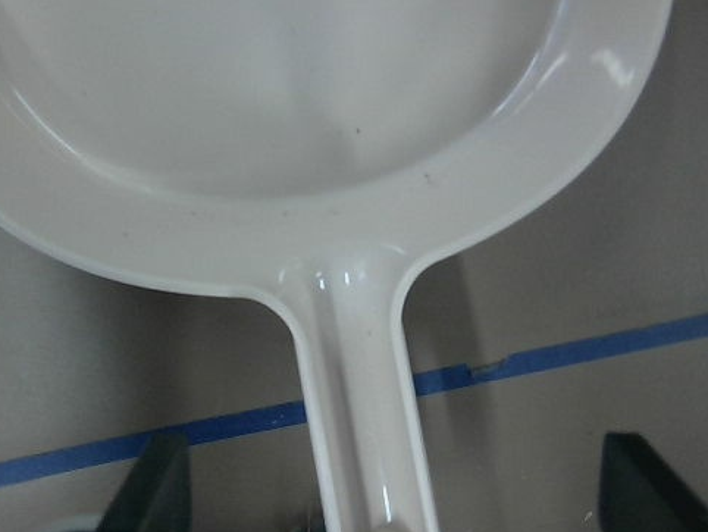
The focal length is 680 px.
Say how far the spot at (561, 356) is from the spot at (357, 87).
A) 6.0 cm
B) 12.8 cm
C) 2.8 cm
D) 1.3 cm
B
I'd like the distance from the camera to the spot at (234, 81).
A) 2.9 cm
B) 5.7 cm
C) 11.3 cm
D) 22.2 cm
D
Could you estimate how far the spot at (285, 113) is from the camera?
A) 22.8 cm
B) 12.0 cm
A
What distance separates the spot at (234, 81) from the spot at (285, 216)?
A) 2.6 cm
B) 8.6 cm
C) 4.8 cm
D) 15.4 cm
C
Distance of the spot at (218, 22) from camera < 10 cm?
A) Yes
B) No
B
